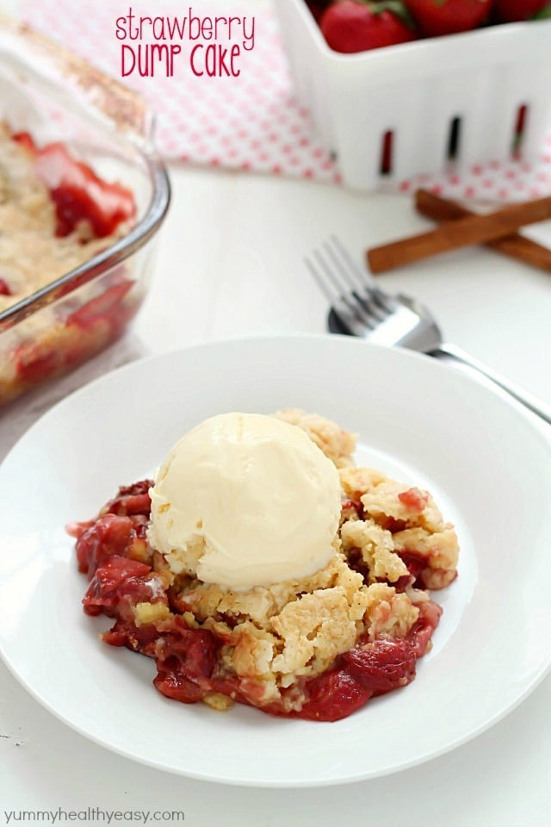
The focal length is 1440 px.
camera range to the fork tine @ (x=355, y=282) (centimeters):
59.4
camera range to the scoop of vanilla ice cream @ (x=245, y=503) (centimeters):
43.6
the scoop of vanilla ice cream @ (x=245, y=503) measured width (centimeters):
5.7
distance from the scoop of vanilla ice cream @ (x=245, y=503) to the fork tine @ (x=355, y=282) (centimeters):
18.3
